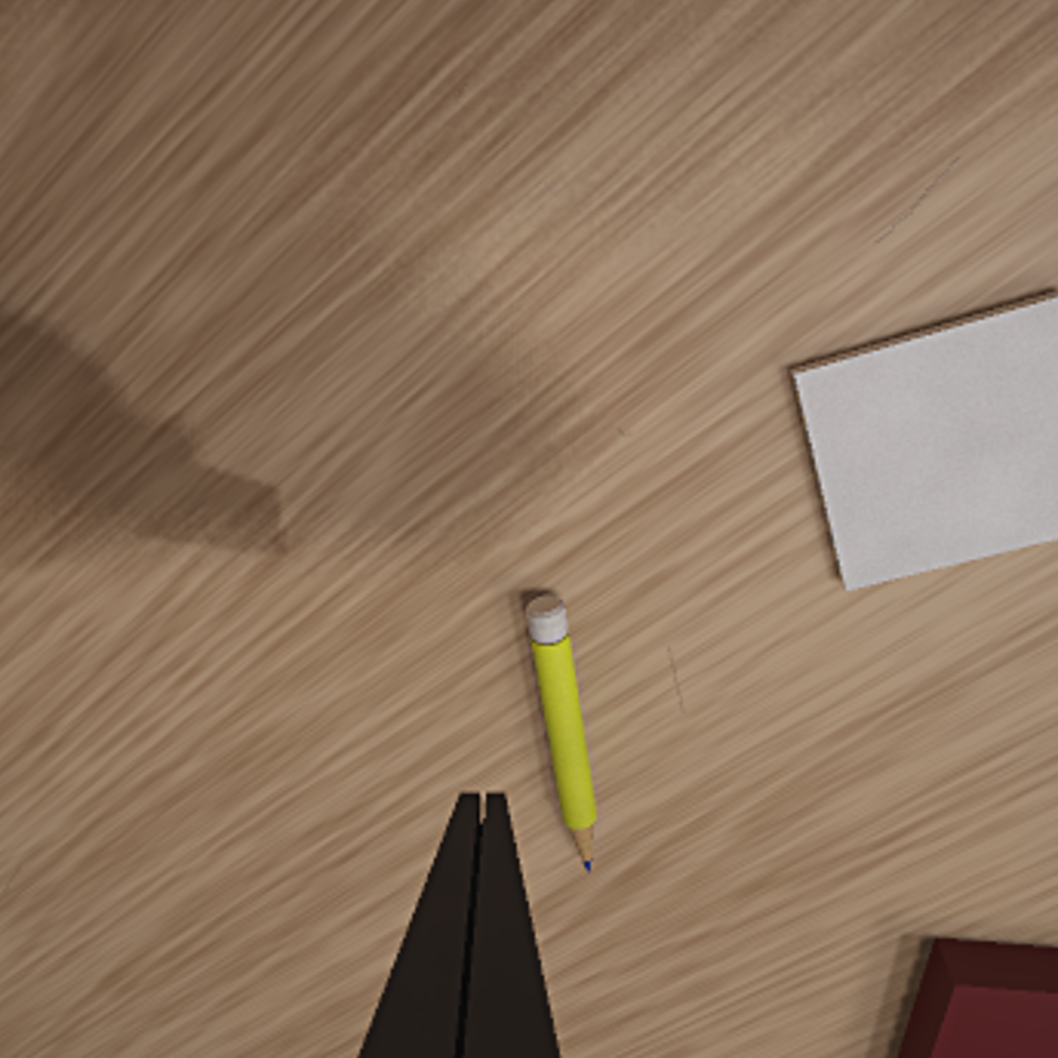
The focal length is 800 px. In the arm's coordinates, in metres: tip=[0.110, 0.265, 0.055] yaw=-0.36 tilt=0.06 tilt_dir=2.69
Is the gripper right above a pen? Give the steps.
Pen: pixel (564, 721)
Going straight down, the gripper lands at: (524, 568)
Error right in the picture: about 0.009 m
Error up in the picture: about -0.038 m
Picture right, in the arm's axes = (cos(yaw), sin(yaw)) = (cos(-0.36), sin(-0.36)) = (0.936, -0.352)
Picture up, in the arm's axes = (-sin(yaw), cos(yaw)) = (0.352, 0.936)
Move = error right * picture right + error up * picture up = 0.009 * (0.936, -0.352) + (-0.038) * (0.352, 0.936) = (-0.005, -0.039) m
Target = tip + move = (0.110, 0.265) + (-0.005, -0.039) = (0.105, 0.226) m
Length of the move = sqrt((-0.005)^2 + (-0.039)^2) = 0.039 m
Lined up (within 0.02 m)? 0.039 >= 0.02, so no
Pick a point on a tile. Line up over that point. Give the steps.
Tile: pixel (951, 441)
Going straight down, the gripper lands at: (524, 568)
Error right in the picture: about 0.094 m
Error up in the picture: about 0.037 m
Picture right, in the arm's axes = (cos(yaw), sin(yaw)) = (cos(-0.36), sin(-0.36)) = (0.936, -0.352)
Picture up, in the arm's axes = (-sin(yaw), cos(yaw)) = (0.352, 0.936)
Move = error right * picture right + error up * picture up = 0.094 * (0.936, -0.352) + 0.037 * (0.352, 0.936) = (0.101, 0.002) m
Target = tip + move = (0.110, 0.265) + (0.101, 0.002) = (0.211, 0.267) m
Length of the move = sqrt(0.101^2 + 0.002^2) = 0.101 m
Lined up before moving (within 0.02 m)? 0.101 >= 0.02, so no
